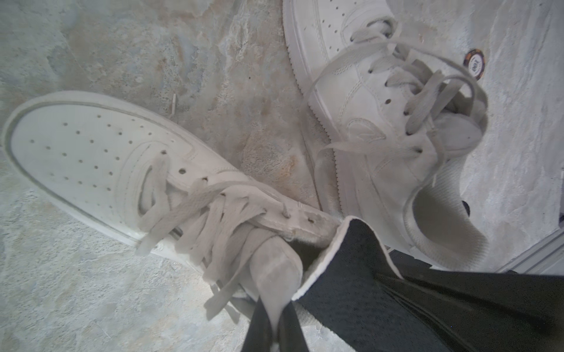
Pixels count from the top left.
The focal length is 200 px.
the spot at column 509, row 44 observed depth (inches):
11.4
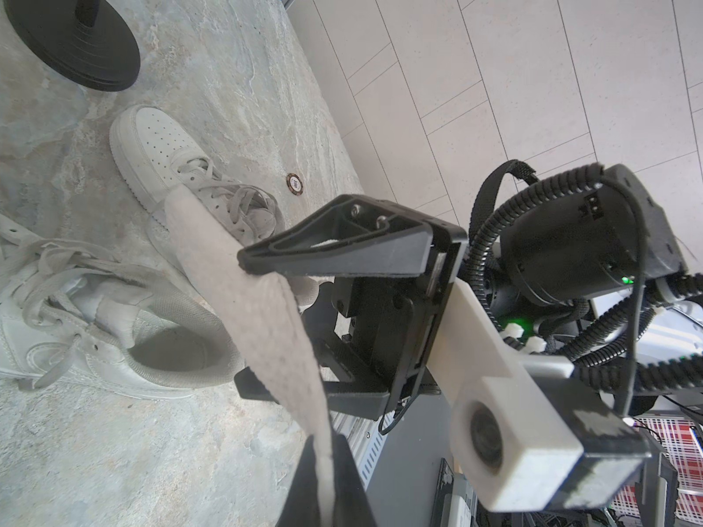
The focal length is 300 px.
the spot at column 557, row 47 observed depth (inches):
23.1
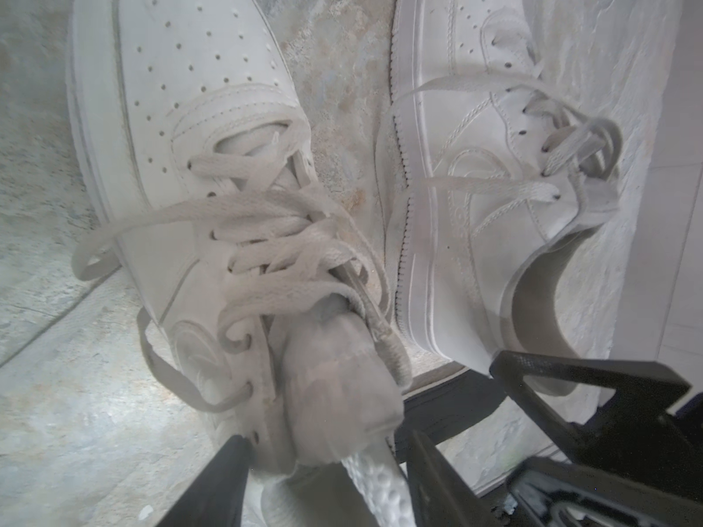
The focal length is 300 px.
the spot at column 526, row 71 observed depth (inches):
6.9
